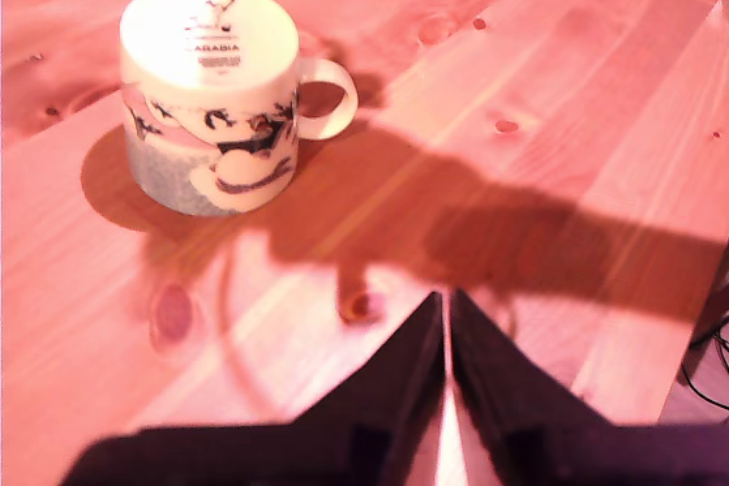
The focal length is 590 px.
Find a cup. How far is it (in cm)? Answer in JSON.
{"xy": [215, 95], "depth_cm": 23.8}
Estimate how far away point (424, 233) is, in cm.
31.8
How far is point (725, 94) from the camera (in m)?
0.468
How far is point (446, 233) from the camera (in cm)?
32.1
